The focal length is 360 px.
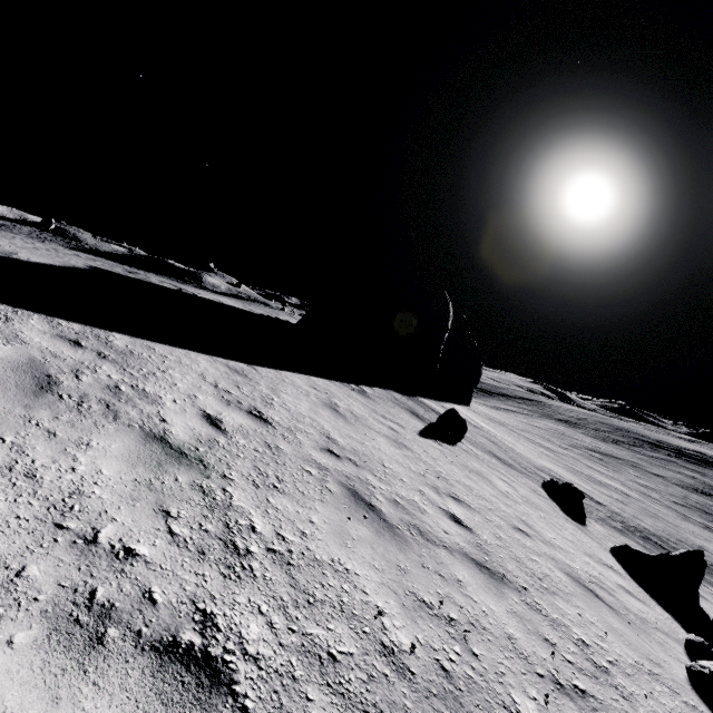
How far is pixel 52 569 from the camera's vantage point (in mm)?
2070

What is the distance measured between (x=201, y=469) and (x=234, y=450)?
2.49 ft

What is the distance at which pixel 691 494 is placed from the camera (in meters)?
31.6

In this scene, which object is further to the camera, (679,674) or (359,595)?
(679,674)

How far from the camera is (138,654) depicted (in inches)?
74.3

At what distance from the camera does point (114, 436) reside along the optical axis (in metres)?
3.55

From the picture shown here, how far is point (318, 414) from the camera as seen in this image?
306 inches

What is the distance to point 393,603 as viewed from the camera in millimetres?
3260

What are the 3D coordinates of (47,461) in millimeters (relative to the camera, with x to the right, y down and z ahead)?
(-2436, 829, 2809)

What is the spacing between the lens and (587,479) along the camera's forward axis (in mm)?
22312

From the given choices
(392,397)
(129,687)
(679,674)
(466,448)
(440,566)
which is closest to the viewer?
(129,687)

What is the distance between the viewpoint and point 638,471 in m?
34.2

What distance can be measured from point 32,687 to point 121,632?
1.34 feet

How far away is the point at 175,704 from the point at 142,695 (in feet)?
0.55

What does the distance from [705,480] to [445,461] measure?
47.9 m

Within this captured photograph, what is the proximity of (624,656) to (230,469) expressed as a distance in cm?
529

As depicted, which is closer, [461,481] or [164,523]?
[164,523]

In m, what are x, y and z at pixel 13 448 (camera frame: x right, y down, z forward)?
(-2.66, 0.71, 2.77)

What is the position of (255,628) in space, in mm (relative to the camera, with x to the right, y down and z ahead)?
(-666, 1800, 2355)

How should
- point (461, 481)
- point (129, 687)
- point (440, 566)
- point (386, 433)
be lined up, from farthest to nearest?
point (386, 433) → point (461, 481) → point (440, 566) → point (129, 687)

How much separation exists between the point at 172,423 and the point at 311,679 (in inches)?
123

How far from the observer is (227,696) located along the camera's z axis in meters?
1.91

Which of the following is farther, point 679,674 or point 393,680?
point 679,674
